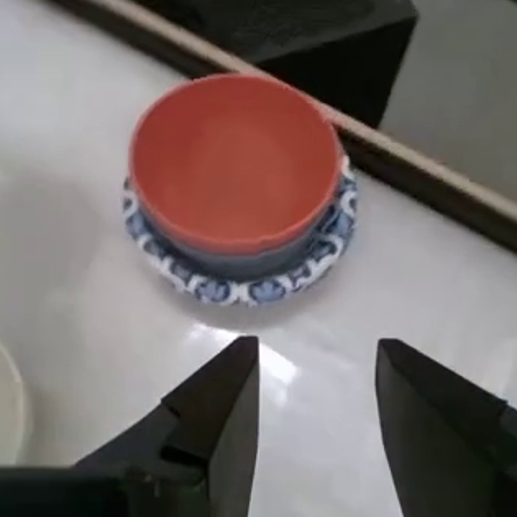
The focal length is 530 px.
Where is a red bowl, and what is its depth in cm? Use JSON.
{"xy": [235, 145], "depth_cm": 42.8}
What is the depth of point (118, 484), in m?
0.04
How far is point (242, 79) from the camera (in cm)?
40.6
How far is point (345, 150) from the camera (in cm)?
49.3
